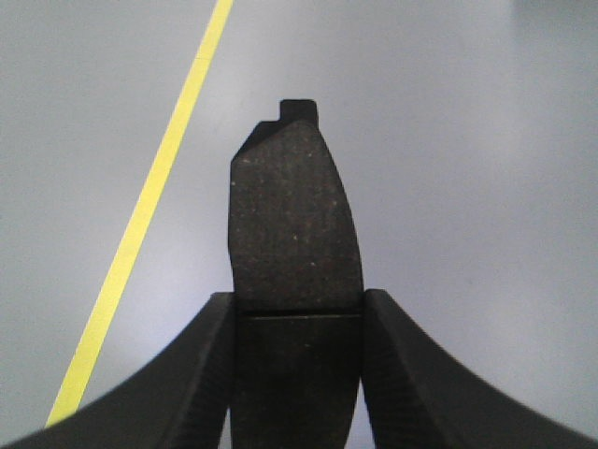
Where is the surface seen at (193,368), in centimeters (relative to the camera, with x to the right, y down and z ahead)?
(-1.8, 2.7, 7.9)

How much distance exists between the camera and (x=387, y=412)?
0.246 feet

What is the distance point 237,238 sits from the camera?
0.389 ft

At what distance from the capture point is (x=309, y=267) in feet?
0.38

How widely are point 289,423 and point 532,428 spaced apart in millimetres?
70

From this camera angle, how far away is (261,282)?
11.5cm

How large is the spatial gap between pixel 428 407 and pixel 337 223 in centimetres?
5.6

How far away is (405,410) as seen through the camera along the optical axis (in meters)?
0.08

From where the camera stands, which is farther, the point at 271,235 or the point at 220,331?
the point at 271,235

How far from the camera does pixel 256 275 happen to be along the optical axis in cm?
11.5

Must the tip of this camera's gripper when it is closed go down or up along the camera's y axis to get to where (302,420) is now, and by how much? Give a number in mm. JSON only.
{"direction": "down", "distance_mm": 24}

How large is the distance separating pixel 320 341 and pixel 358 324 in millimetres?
33

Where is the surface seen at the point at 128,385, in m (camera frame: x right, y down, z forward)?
(-0.026, 0.027, 0.070)

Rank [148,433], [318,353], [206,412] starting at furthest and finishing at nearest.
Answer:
[318,353] > [206,412] > [148,433]

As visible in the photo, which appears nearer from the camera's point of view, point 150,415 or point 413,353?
point 150,415

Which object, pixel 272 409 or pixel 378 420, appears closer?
pixel 378 420

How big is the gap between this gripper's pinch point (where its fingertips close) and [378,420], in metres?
0.05

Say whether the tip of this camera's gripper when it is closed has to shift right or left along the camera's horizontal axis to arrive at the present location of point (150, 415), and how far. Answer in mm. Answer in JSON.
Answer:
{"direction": "left", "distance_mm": 19}

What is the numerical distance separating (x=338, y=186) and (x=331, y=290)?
0.089 ft

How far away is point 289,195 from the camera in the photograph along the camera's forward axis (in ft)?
0.40

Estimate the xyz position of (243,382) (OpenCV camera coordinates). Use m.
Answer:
(-0.014, 0.043, 0.115)

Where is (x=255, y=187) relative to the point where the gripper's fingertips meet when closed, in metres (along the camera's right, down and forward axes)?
(-0.012, -0.036, 0.002)

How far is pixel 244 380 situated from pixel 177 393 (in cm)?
5.5

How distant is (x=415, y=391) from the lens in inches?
3.03

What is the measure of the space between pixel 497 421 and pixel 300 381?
5.9 cm

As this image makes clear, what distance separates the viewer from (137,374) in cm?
7.7

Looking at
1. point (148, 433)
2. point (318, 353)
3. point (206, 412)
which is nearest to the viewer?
point (148, 433)
